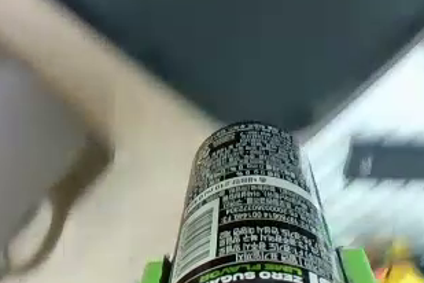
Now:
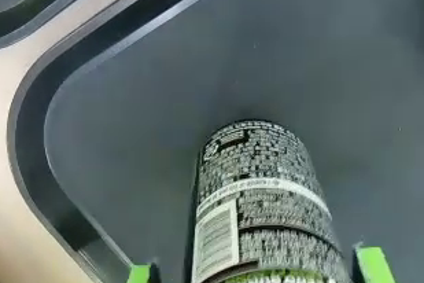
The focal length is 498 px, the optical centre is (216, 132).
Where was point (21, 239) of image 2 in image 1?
[39, 28]
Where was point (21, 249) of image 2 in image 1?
[40, 37]
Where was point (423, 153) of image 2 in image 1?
out of view
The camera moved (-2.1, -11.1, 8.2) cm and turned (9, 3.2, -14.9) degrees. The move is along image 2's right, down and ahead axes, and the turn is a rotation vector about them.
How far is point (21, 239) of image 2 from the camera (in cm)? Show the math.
In image 1: (39, 28)
Lens distortion: too large to triangulate
Estimated depth ≈ 24.9 cm
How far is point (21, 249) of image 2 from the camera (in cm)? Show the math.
In image 1: (40, 37)
Lens distortion: too large to triangulate
Estimated depth ≈ 25.2 cm
